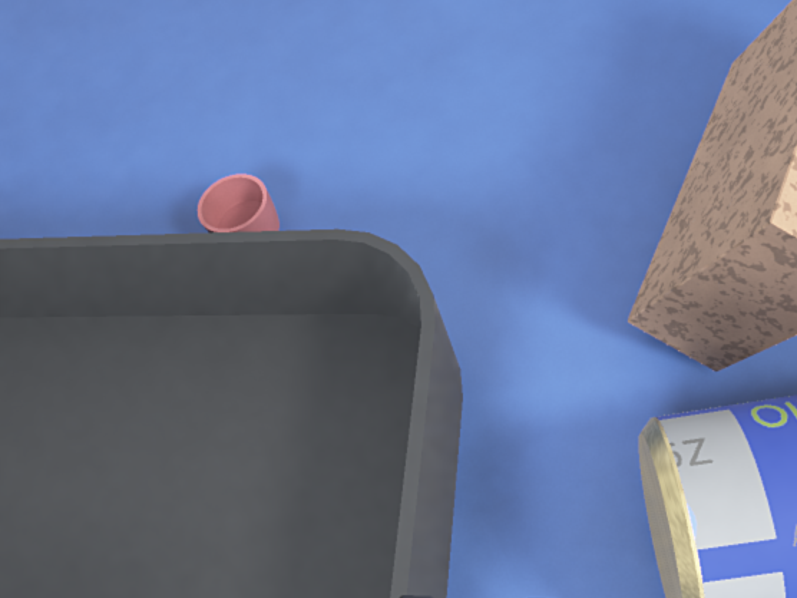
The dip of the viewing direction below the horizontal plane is 57 deg.
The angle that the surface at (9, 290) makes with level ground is 90 deg.
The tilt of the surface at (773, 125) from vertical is 26 deg.
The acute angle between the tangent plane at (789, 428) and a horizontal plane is 27 deg.
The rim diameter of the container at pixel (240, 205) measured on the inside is 2.7 centimeters.
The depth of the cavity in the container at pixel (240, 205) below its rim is 1.5 centimeters.
